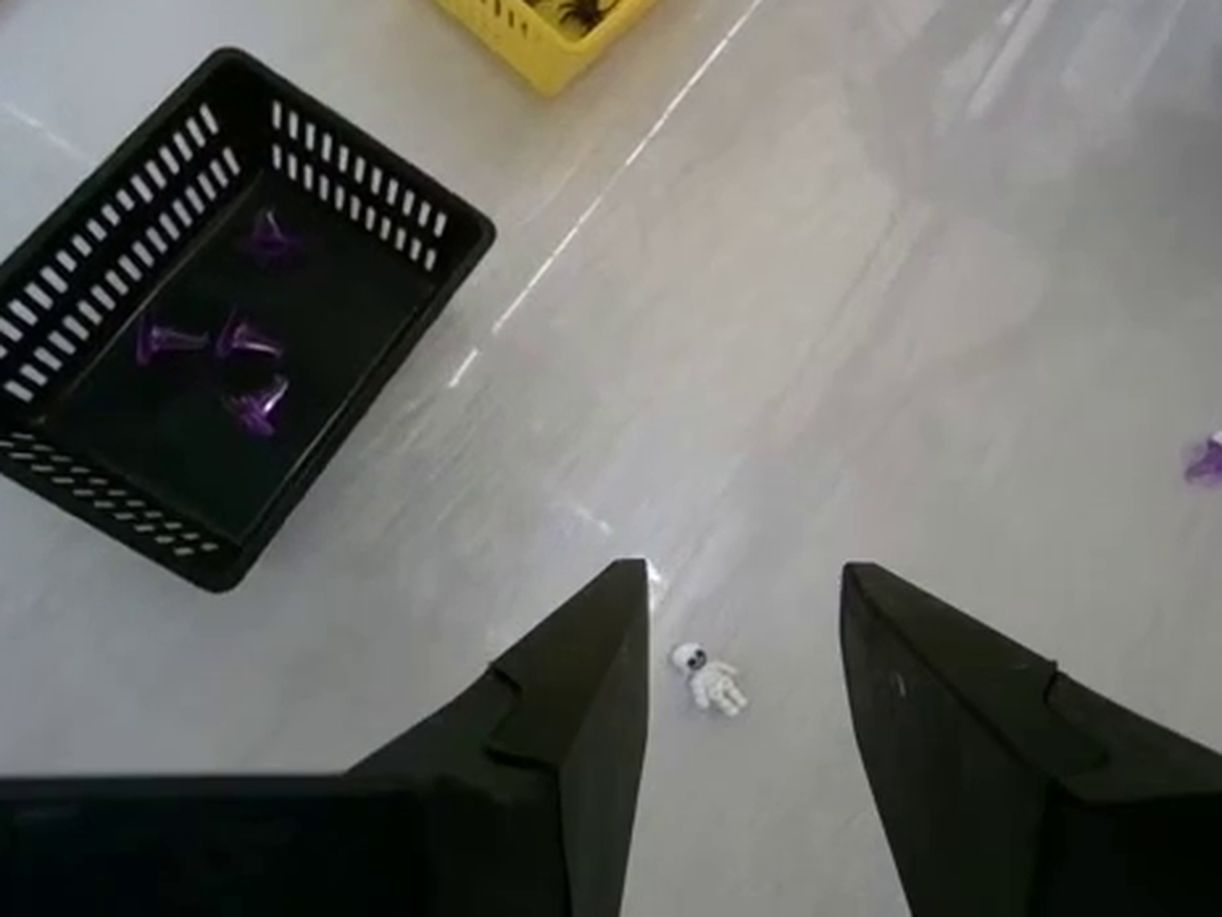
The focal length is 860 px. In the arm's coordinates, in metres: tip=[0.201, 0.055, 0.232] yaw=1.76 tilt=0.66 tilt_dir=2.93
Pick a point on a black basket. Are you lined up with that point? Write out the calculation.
Black basket: at (190, 312)
Spot straight below the gripper: (522, 647)
Error right in the image ≈ -0.129 m
Error up in the image ≈ 0.120 m
Image right, in the arm's axes = (cos(yaw), sin(yaw)) = (cos(1.76), sin(1.76)) = (-0.188, 0.982)
Image up, in the arm's axes = (-sin(yaw), cos(yaw)) = (-0.982, -0.188)
Move = error right × image right + error up × image up = -0.129 × (-0.188, 0.982) + 0.120 × (-0.982, -0.188) = (-0.094, -0.149) m
New position = tip + move = (0.201, 0.055) + (-0.094, -0.149) = (0.107, -0.094) m
Length of the move = √((-0.094)² + (-0.149)²) = 0.176 m
Lined up (within 0.02 m)? 0.176 ≥ 0.02, so no
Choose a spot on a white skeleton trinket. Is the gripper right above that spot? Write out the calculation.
White skeleton trinket: at (707, 678)
Spot straight below the gripper: (522, 647)
Error right in the image ≈ 0.075 m
Error up in the image ≈ -0.012 m
Image right, in the arm's axes = (cos(yaw), sin(yaw)) = (cos(1.76), sin(1.76)) = (-0.188, 0.982)
Image up, in the arm's axes = (-sin(yaw), cos(yaw)) = (-0.982, -0.188)
Move = error right × image right + error up × image up = 0.075 × (-0.188, 0.982) + (-0.012) × (-0.982, -0.188) = (-0.002, 0.076) m
New position = tip + move = (0.201, 0.055) + (-0.002, 0.076) = (0.199, 0.131) m
Length of the move = √((-0.002)² + 0.076²) = 0.076 m
Lined up (within 0.02 m)? 0.076 ≥ 0.02, so no
